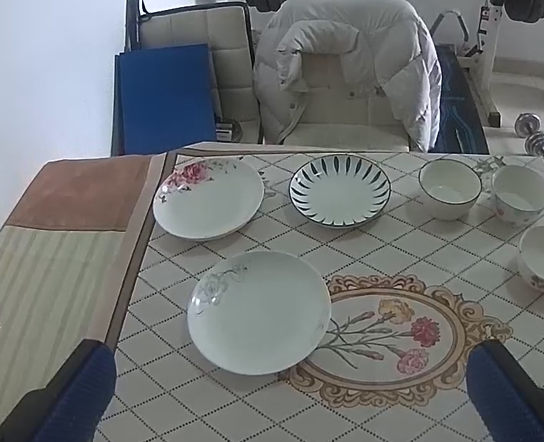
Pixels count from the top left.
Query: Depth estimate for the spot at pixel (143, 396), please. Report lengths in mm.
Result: Maybe 569 millimetres.
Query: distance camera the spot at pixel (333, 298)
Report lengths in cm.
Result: Depth: 64.5 centimetres.
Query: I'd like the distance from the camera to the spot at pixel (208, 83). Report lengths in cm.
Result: 131.0 centimetres, roughly.
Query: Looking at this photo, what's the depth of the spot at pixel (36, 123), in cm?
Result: Depth: 92.6 centimetres.
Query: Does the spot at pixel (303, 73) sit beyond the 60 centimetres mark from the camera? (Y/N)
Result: Y
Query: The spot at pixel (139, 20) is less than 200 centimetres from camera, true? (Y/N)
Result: Y
